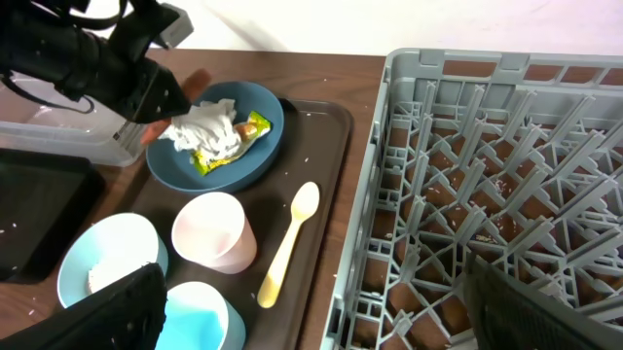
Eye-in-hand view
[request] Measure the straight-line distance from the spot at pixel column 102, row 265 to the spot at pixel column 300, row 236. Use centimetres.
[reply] 25.1 centimeters
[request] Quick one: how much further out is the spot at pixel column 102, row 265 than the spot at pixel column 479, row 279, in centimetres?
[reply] 30.3 centimeters
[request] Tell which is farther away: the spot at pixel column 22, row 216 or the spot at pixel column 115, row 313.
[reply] the spot at pixel column 22, row 216
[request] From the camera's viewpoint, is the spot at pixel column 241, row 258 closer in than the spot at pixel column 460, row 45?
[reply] yes
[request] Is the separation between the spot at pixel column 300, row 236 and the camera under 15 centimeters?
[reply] no
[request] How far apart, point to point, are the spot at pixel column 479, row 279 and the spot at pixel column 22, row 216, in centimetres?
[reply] 61.6 centimeters
